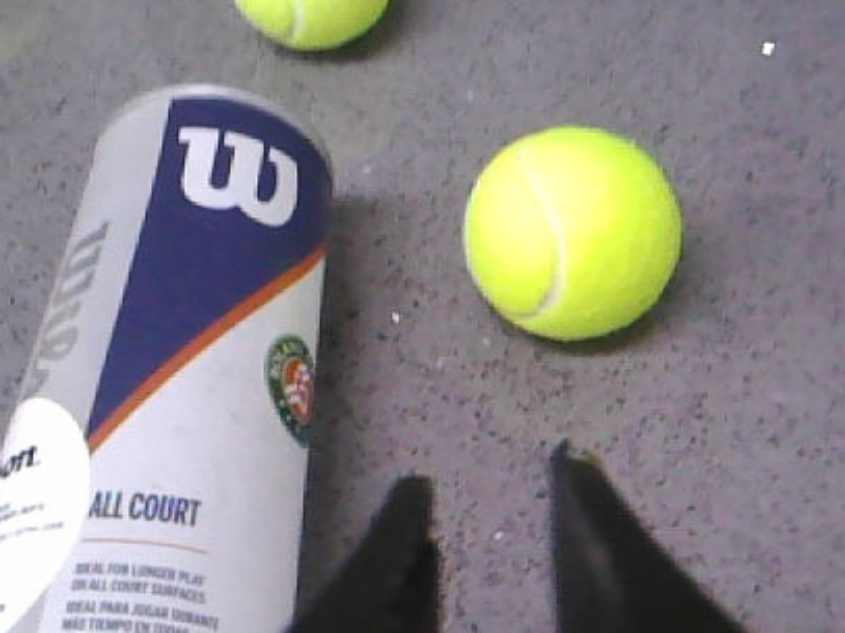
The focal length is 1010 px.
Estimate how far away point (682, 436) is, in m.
0.295
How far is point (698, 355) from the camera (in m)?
0.313
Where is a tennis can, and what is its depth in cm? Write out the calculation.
Position in the image: (150, 432)
Edge pixels: (10, 419), (302, 509)
Size in pixels = sqrt((302 - 10)**2 + (509 - 419)**2) = 306 px
Actual size ~ 6.8 cm
Distance = focal length * actual size / size in pixels = 1010 * 6.8 / 306 = 22.4 cm
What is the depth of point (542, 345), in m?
0.316
